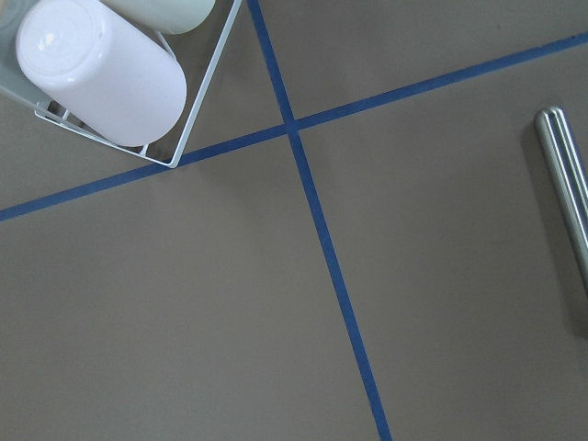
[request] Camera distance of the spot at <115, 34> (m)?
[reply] about 0.232 m
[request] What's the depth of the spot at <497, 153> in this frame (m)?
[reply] about 0.379 m
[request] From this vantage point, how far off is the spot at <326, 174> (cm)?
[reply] about 38.3 cm
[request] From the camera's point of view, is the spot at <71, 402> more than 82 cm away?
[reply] no
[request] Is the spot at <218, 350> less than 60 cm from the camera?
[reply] yes
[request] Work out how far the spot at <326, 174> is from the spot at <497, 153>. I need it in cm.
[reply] about 15.2 cm
